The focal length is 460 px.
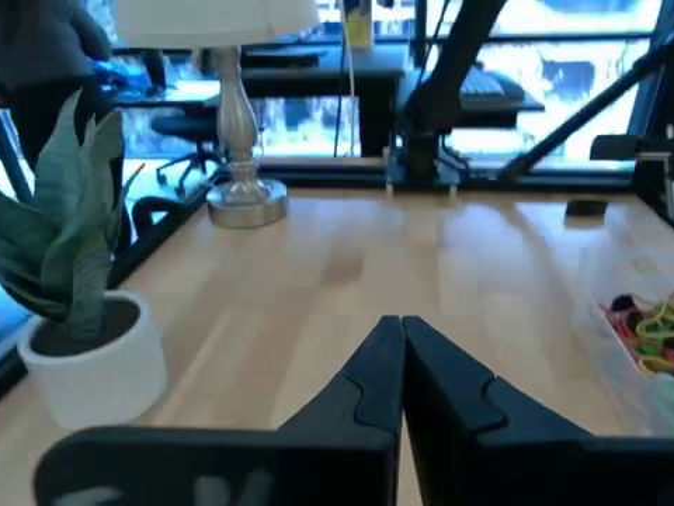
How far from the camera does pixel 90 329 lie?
0.352m

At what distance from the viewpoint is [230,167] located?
687mm

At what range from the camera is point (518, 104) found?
102.3 cm

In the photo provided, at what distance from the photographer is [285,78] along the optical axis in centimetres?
108.2

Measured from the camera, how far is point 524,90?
3.658ft

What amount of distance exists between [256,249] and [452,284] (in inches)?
10.39

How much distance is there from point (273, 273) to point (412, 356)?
483 mm

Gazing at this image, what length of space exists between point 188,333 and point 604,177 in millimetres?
695

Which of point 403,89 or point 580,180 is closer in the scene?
point 580,180

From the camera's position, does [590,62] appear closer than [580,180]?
No

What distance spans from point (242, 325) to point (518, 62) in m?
3.354

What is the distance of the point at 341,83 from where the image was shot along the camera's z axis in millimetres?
1061

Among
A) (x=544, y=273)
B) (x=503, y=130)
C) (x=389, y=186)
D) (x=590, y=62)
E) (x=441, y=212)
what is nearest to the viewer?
(x=544, y=273)

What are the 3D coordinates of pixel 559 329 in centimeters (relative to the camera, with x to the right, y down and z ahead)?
(22.2, 7.6, 44.6)

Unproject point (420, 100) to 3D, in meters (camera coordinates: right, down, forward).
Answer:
(0.129, -0.234, 0.698)

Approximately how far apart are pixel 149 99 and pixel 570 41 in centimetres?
282.6

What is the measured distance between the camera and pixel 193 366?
1.380 ft

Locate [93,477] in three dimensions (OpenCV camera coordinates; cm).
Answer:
(-2.0, 1.8, 3.7)

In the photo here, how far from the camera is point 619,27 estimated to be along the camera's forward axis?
3061mm

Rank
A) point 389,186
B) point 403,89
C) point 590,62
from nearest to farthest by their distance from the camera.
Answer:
point 389,186, point 403,89, point 590,62

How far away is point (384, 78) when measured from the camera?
1033 mm

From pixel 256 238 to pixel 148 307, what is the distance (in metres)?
0.280

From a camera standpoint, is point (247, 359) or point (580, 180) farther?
point (580, 180)
